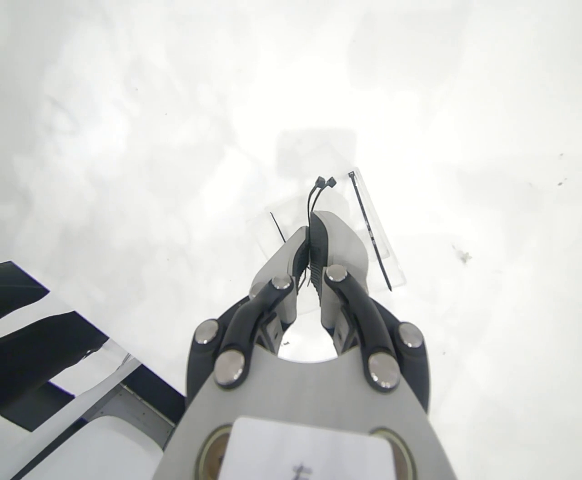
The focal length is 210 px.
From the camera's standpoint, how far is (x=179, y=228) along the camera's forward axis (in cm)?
21.5

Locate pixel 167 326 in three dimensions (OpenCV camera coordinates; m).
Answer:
(-0.181, 0.131, 0.260)

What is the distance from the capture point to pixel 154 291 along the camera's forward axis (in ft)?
0.810

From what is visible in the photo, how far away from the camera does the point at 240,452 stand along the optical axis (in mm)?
43

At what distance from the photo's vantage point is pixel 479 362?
0.198 meters

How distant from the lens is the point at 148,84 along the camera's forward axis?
17.8 centimetres

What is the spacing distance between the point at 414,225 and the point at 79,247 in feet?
1.246

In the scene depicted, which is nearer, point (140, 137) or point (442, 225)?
point (442, 225)

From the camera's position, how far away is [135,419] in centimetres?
49.7

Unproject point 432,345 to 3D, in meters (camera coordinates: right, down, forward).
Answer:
(0.123, 0.120, 0.202)

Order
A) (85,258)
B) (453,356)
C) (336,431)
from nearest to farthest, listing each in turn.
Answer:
(336,431) → (453,356) → (85,258)

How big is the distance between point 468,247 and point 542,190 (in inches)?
2.46

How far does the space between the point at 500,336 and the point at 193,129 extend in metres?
0.339

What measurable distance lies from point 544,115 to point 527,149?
0.87 inches

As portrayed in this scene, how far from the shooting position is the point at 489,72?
5.35 inches

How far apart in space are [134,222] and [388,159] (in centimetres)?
26.7

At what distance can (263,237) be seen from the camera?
20.0 centimetres

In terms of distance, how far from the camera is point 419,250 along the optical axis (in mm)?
178

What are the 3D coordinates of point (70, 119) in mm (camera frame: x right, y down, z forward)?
(-236, -104, 200)

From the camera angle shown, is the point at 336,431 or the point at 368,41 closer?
the point at 336,431

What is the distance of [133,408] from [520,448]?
30.12 inches

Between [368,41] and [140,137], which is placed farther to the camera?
[140,137]

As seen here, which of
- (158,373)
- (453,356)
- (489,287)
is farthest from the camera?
(158,373)
